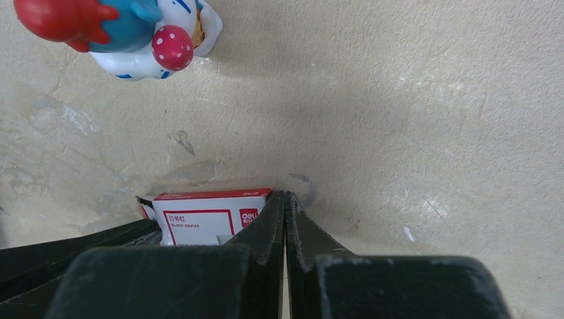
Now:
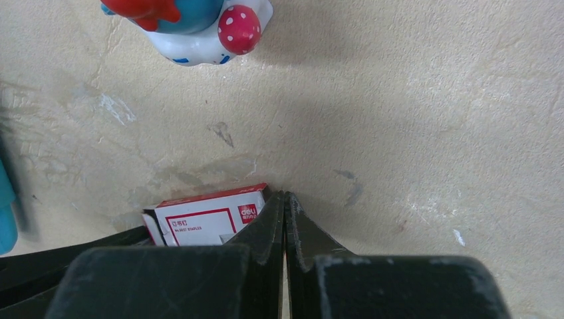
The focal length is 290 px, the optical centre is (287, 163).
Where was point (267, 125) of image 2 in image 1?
[224, 133]
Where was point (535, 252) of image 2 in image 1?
[477, 245]
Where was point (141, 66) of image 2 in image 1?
[101, 78]
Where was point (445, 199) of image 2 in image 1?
[394, 198]
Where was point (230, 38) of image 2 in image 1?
[161, 56]
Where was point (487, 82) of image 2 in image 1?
[423, 88]
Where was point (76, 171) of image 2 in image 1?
[43, 182]
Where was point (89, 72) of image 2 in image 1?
[50, 85]
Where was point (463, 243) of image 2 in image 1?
[413, 239]
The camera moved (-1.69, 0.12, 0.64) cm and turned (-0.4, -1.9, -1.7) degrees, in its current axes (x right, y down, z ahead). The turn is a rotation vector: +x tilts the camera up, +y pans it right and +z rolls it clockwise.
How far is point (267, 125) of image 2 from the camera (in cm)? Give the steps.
Match in image 1: (224, 133)
Lens distortion: small
Without the rotation = (224, 133) rotated by (0.4, 1.9, 1.7) degrees = (235, 129)
Parallax in x = 235 − 267 = -32 px
Pixels from centre = 235 − 287 = -52 px
Depth = (focal length × move right − pixels from centre × move ahead) ÷ parallax = (290 × (-1.69) − (-52) × 0.64) ÷ (-32) = (-490.1 − (-33.28)) ÷ (-32) = -456.82 ÷ (-32) = 14.3 cm
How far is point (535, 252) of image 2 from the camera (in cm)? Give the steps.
Match in image 1: (477, 245)
Lens distortion: small
Without the rotation = (477, 245) rotated by (0.4, 1.9, 1.7) degrees = (488, 250)
Parallax in x = 488 − 535 = -47 px
Pixels from centre = 488 − 287 = 201 px
Depth = (focal length × move right − pixels from centre × move ahead) ÷ parallax = (290 × (-1.69) − 201 × 0.64) ÷ (-47) = (-490.1 − 128.64) ÷ (-47) = -618.74 ÷ (-47) = 13.2 cm
